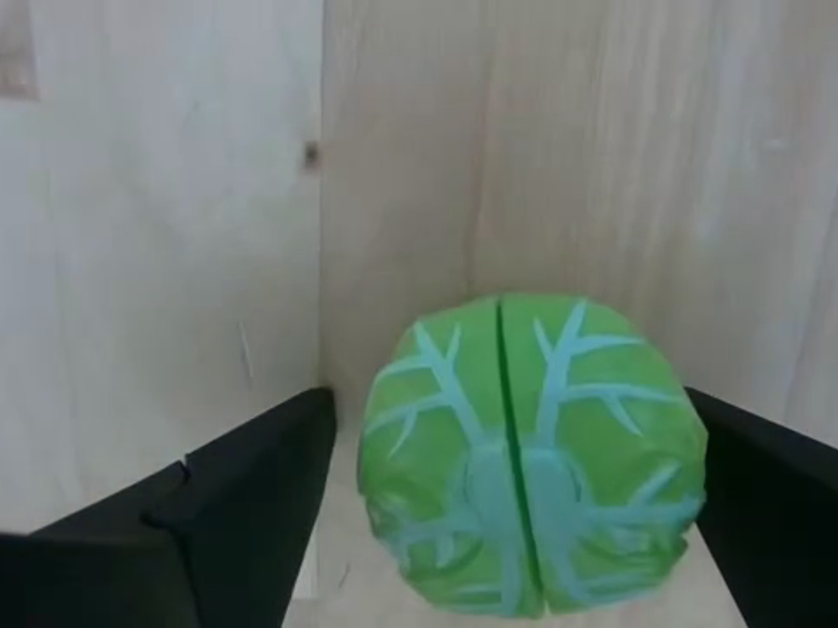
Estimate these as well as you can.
tool tip to the round green produce, distance please
Report lengths in cm.
Answer: 3.3
